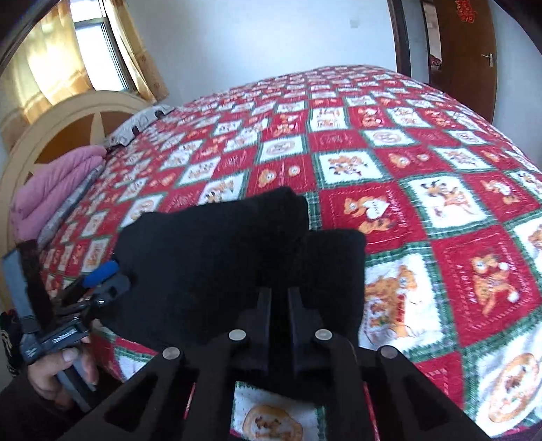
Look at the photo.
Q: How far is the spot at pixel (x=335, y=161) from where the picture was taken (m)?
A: About 0.286 m.
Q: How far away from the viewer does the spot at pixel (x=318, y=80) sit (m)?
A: 0.836 m or so.
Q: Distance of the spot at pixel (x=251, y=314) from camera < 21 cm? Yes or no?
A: Yes
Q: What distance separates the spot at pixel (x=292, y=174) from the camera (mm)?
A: The depth is 290 mm.
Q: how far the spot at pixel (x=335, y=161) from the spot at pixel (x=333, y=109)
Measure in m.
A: Around 0.272 m.
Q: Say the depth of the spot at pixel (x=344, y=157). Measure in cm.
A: Estimated at 28.9 cm.
